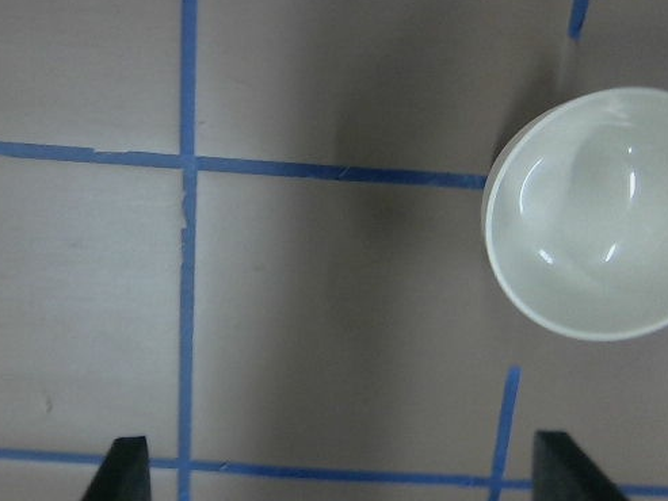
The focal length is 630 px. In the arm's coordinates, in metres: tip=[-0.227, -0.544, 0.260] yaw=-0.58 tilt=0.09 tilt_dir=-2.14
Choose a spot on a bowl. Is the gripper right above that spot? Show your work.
Bowl: pixel (599, 218)
Where the gripper would land: (308, 224)
Error right in the image ≈ 0.198 m
Error up in the image ≈ 0.001 m
Image right, in the arm's axes = (cos(yaw), sin(yaw)) = (cos(-0.58), sin(-0.58)) = (0.836, -0.548)
Image up, in the arm's axes = (-sin(yaw), cos(yaw)) = (0.548, 0.836)
Move = error right * image right + error up * image up = 0.198 * (0.836, -0.548) + 0.001 * (0.548, 0.836) = (0.166, -0.108) m
Goal = tip + move = (-0.227, -0.544) + (0.166, -0.108) = (-0.061, -0.652) m
Length of the move = sqrt(0.166^2 + (-0.108)^2) = 0.198 m
Lined up (within 0.02 m)? 0.198 >= 0.02, so no
